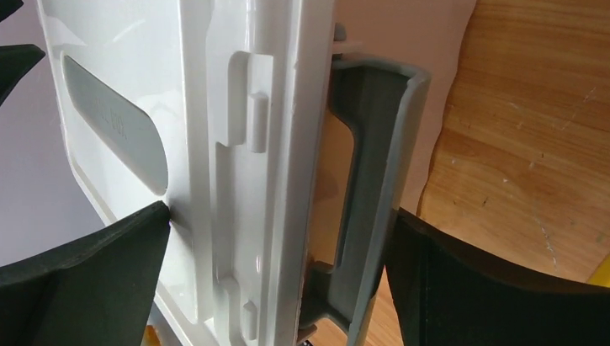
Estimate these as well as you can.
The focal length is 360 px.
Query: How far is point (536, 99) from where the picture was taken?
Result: 17.8 centimetres
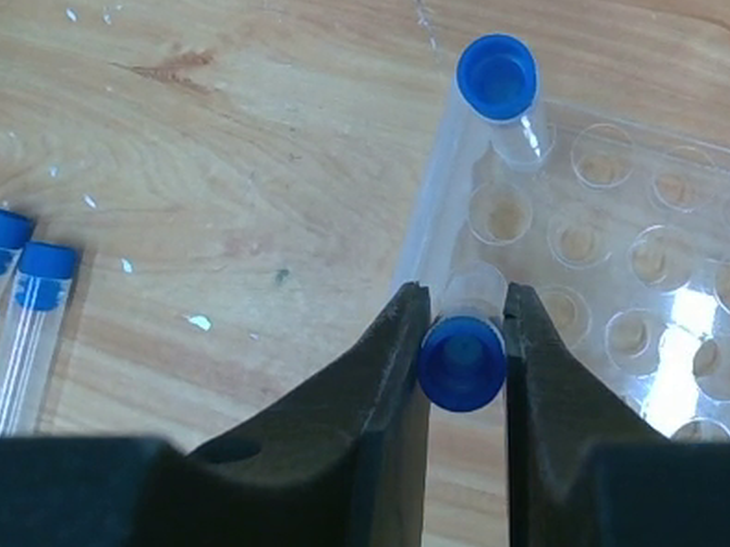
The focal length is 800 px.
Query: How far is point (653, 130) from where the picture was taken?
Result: 19.9 centimetres
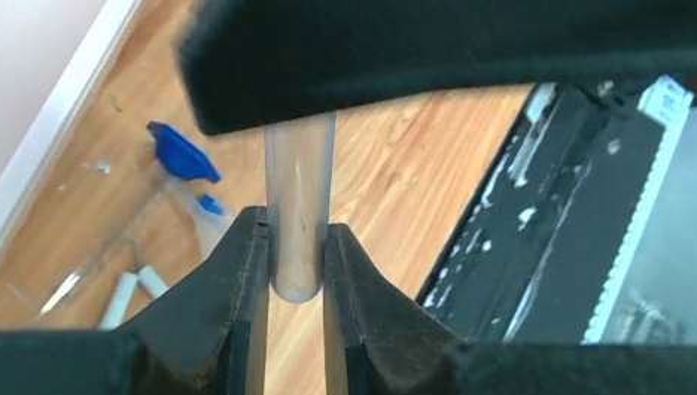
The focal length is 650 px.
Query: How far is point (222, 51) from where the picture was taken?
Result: 6.6 centimetres
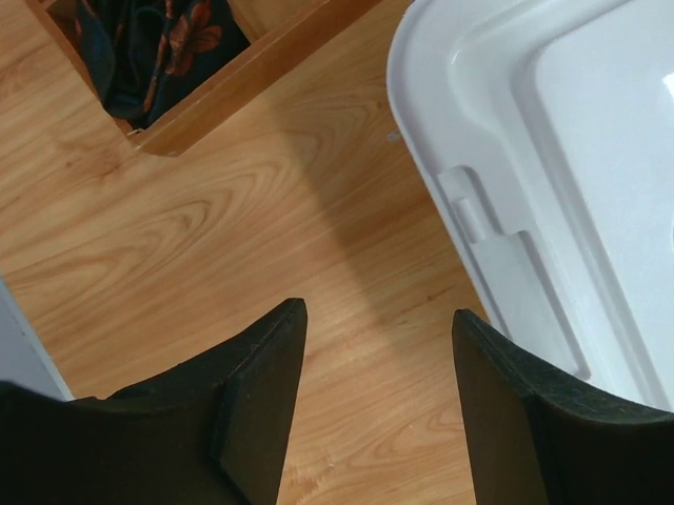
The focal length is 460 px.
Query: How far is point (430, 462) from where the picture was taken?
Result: 31.4 centimetres
